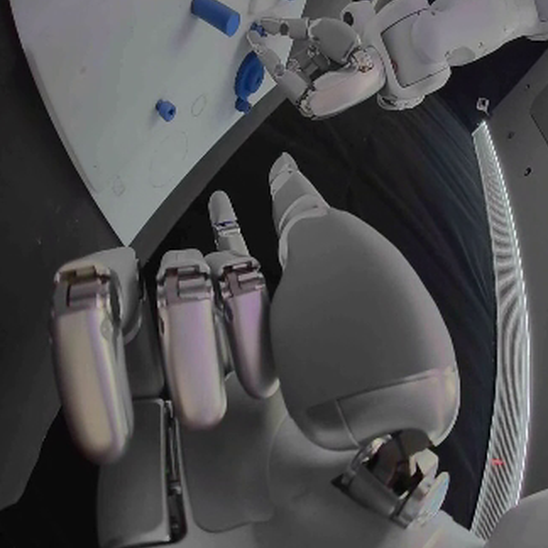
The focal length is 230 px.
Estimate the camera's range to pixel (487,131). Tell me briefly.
The camera depth at pixel (487,131) is 163.0 centimeters.
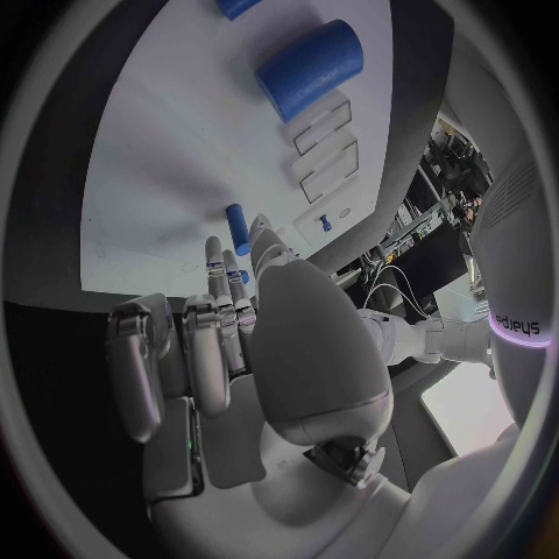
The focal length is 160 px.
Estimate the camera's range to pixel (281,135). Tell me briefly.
The camera depth at pixel (281,135) is 10.9 centimeters.
